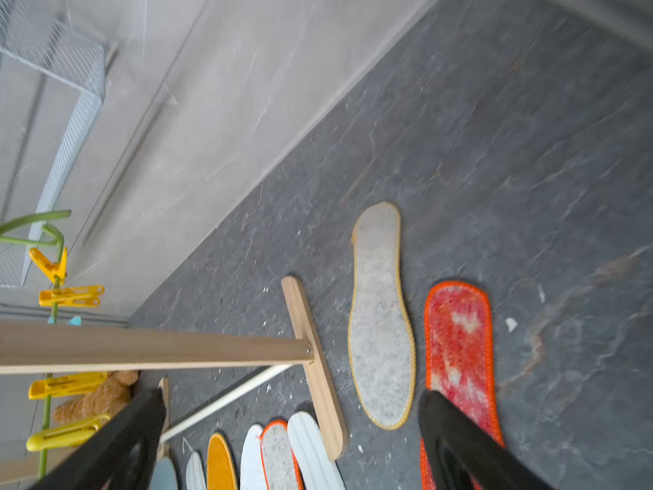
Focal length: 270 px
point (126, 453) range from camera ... 7 centimetres
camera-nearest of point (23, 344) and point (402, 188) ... point (23, 344)
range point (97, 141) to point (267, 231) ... 31 centimetres
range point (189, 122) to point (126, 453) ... 48 centimetres
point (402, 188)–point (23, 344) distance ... 37 centimetres
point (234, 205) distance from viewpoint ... 60 centimetres
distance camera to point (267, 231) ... 49 centimetres
